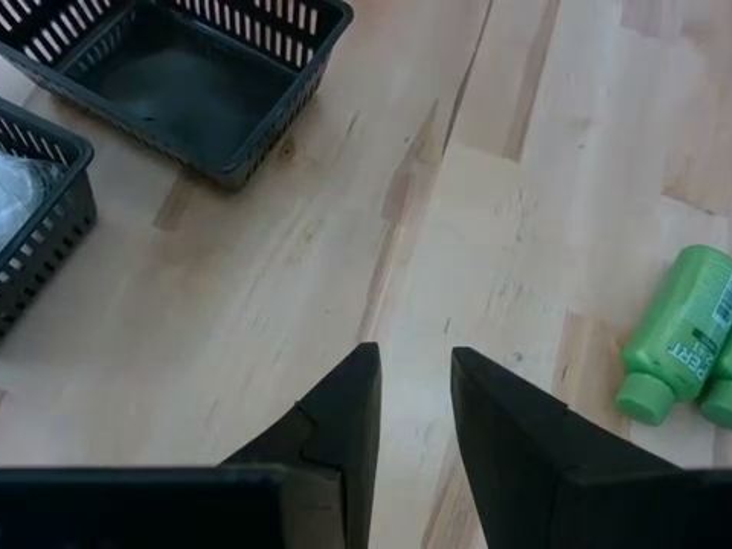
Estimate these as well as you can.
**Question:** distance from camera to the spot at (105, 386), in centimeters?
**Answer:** Approx. 22.5 centimeters

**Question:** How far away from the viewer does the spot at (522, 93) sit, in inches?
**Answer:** Approx. 12.0 inches

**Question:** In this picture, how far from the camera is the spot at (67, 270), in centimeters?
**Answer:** Approx. 24.1 centimeters

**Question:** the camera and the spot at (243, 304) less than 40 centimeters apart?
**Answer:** Yes

